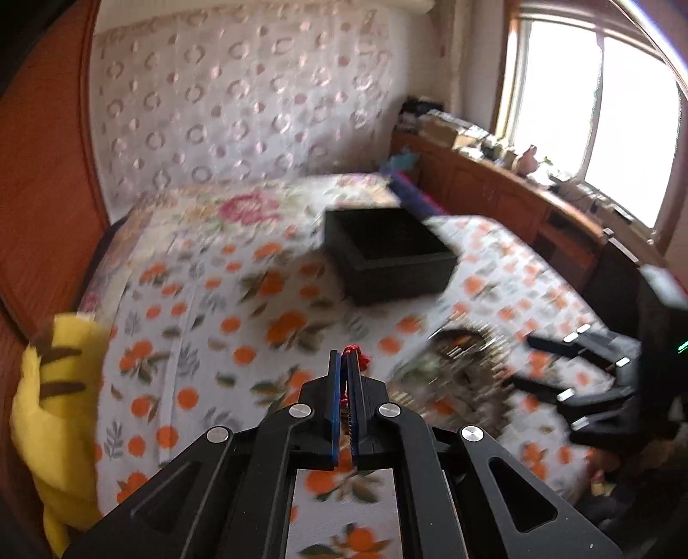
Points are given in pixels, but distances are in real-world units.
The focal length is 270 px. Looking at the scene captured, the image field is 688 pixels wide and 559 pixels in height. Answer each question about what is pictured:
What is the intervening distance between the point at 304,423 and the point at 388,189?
139.1 centimetres

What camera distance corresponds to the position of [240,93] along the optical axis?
136.5cm

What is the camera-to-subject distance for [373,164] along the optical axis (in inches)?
80.95

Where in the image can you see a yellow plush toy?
(56, 400)

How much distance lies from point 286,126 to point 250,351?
77.90 inches

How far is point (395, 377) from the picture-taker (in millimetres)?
220

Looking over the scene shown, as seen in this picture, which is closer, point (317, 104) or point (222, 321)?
point (222, 321)

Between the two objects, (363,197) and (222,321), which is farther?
(363,197)

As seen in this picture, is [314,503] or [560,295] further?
[560,295]

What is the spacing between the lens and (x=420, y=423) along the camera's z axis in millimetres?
70

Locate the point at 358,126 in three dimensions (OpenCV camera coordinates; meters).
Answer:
(0.119, -1.348, 1.843)

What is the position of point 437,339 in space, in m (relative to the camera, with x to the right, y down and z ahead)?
(0.091, 0.046, 0.243)

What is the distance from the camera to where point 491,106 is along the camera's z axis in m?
1.40

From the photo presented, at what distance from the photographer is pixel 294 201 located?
3.577 ft

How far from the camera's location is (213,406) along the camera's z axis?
182 millimetres

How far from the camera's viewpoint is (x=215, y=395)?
189 mm

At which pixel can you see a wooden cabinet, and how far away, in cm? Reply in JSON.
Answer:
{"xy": [516, 201], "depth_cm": 117.5}

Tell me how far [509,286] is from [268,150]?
1961 mm

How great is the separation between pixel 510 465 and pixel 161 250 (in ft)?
3.14
